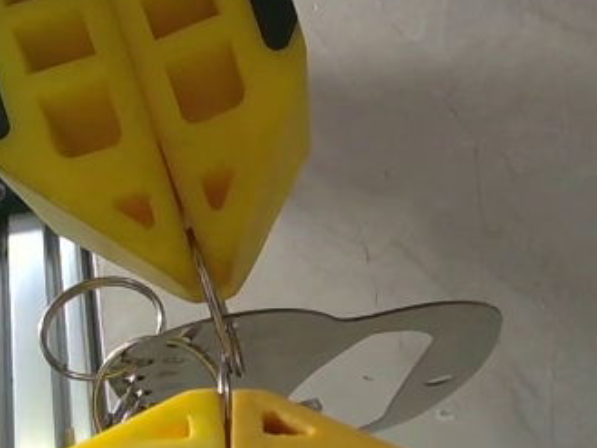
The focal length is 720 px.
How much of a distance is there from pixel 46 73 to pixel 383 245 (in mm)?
321

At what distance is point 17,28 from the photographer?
99mm

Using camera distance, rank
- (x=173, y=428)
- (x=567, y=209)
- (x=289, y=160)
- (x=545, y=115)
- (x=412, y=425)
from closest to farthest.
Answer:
(x=173, y=428)
(x=289, y=160)
(x=412, y=425)
(x=567, y=209)
(x=545, y=115)

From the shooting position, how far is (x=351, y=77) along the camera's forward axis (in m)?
0.457

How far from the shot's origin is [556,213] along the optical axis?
420mm

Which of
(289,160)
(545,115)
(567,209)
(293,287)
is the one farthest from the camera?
(545,115)

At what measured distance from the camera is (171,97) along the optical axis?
3.96 inches

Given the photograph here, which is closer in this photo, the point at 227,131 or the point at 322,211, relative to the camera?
the point at 227,131

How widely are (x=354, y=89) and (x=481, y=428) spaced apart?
21.0 cm

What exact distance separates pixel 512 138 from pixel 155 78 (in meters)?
0.372

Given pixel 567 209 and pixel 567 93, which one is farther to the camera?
pixel 567 93

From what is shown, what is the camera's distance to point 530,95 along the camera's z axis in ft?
1.493

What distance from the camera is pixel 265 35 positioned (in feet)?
0.336

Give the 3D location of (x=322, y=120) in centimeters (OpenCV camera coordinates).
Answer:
(1.4, -6.4, 44.2)

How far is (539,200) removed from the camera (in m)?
0.423

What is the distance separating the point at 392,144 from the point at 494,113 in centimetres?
6.7

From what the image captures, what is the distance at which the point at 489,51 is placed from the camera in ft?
1.538

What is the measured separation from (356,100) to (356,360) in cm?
16.3

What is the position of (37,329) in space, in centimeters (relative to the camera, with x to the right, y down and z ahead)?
(-14.1, 5.7, 37.6)

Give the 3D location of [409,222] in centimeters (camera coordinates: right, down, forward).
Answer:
(6.1, -0.2, 41.4)

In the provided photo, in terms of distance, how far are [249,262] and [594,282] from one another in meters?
0.337

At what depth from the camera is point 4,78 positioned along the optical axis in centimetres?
9.8

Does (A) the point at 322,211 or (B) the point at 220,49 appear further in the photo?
(A) the point at 322,211
